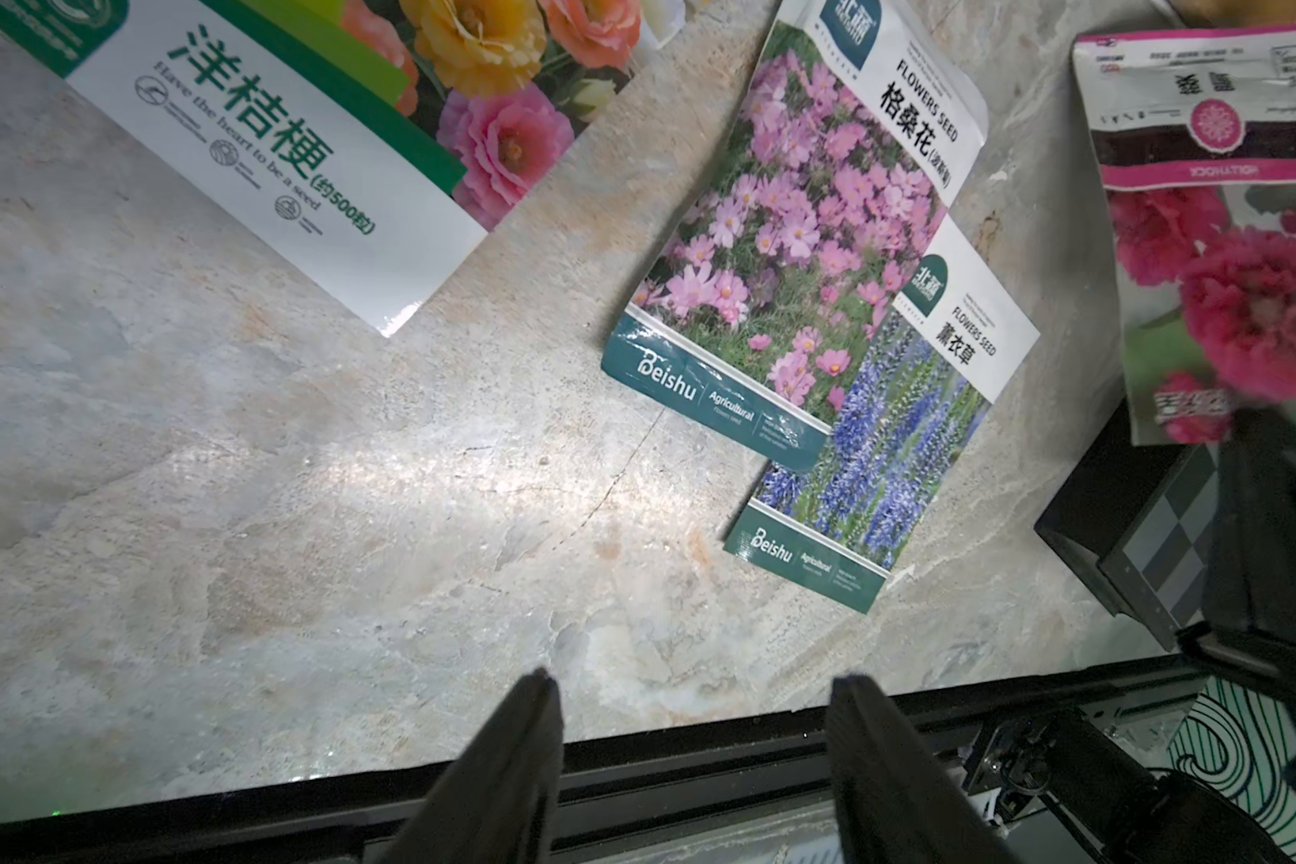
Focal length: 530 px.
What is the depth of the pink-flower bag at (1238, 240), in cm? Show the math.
True span ≈ 16.2 cm
Endpoints: (1206, 30), (1265, 406)
Span in pixels = √((1265 - 1206)² + (406 - 30)²) = 381 px
Depth = focal length · true span / span in pixels = 530 · 16.2 / 381 = 22.5 cm
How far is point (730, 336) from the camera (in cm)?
21.0
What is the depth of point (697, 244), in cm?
18.9
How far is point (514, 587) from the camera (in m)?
0.209
